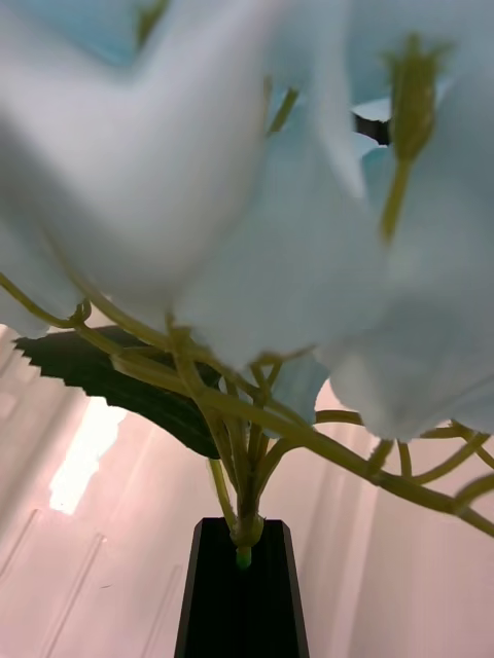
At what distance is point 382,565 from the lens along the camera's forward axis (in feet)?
1.02

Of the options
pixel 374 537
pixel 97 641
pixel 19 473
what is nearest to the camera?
pixel 97 641

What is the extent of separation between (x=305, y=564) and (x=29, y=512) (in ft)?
0.66

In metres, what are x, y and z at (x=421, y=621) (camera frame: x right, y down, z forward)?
(0.132, 0.219, 0.299)

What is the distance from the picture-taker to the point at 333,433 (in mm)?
336

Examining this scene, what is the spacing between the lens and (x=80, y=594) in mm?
266

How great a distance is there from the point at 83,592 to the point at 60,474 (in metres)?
0.08

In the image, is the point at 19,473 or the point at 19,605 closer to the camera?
the point at 19,605

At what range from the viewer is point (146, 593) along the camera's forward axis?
271 millimetres

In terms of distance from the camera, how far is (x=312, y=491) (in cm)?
31.4

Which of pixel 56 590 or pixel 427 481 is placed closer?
pixel 56 590

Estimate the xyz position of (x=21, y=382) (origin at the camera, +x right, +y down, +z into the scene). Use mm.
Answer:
(-179, 43, 322)

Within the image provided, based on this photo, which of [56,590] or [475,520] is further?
[475,520]

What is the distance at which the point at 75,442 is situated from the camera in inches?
12.05

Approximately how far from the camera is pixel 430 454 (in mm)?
355

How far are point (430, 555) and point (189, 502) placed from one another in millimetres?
198

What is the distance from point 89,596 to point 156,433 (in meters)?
0.12

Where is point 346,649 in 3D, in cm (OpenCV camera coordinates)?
(7.2, 22.9, 28.5)

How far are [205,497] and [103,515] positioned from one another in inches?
2.89

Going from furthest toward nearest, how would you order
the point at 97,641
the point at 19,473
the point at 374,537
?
1. the point at 374,537
2. the point at 19,473
3. the point at 97,641

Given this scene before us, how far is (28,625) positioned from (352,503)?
0.793 feet

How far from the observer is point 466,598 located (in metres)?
0.31

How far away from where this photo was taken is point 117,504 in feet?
0.95
